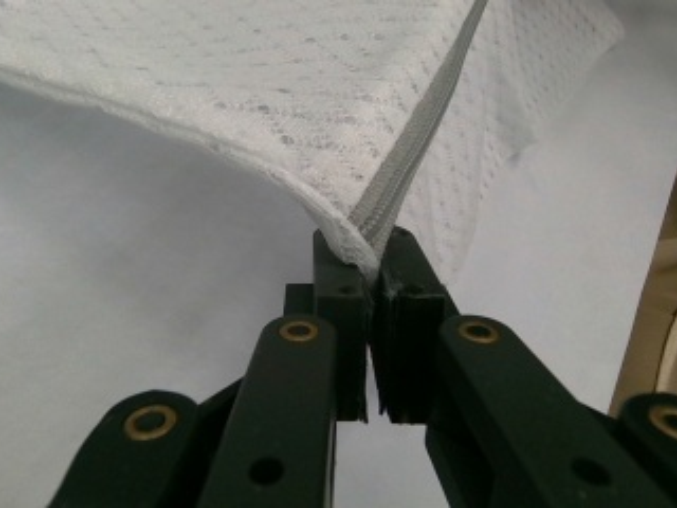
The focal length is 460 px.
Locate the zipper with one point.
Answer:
[415, 159]

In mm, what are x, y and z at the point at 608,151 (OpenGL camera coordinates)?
(133, 51, -234)

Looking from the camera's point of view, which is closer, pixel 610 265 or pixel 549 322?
pixel 549 322

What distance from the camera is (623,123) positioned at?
246 mm

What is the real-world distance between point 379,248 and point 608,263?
0.524 feet

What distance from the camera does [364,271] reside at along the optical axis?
92mm

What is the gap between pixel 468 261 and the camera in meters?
0.173

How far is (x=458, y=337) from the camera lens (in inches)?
2.85

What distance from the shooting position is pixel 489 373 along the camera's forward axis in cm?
6.4

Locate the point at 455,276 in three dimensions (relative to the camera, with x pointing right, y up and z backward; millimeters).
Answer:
(42, -8, -167)

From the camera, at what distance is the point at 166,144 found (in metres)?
0.131

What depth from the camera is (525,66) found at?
21.8 centimetres

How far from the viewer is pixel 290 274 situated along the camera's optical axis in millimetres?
137

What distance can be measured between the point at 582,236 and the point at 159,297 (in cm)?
17.9

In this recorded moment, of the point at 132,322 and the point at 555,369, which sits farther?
the point at 555,369

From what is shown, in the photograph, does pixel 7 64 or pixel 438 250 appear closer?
pixel 7 64

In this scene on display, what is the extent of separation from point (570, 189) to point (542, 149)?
22mm

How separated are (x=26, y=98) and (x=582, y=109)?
0.237 m
